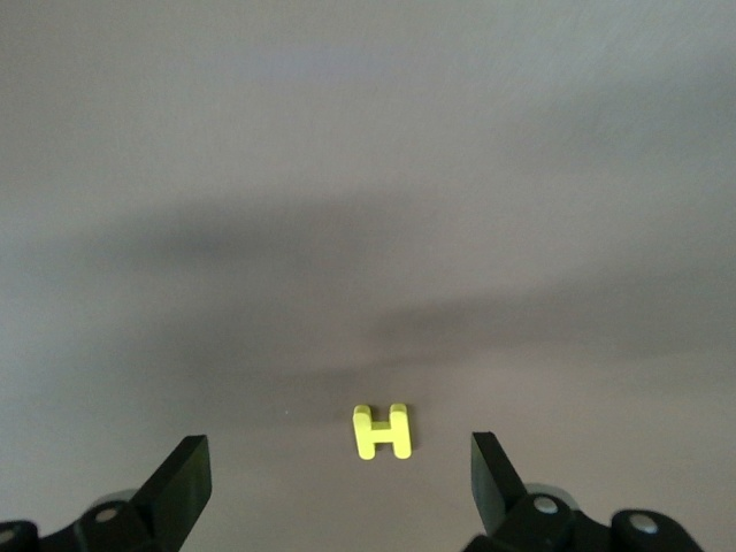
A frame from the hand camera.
- With pixel (559,176) as zero, what's the depth of pixel (6,301)? A rough figure will do.
- roughly 52 millimeters
- Work out how far pixel (293,170) is from pixel (642,97). A rough figure will do.
- roughly 153 millimeters
- Could you tell me how far apart pixel (576,242) and pixel (648,216) really are? A rough figure will do.
- roughly 32 millimeters
- How far back from the lens is pixel (712,163)? A rough figure will do.
- roughly 187 millimeters
- What's the distance to pixel (576,242) from the camera position? A rough figure will do.
- roughly 204 millimeters
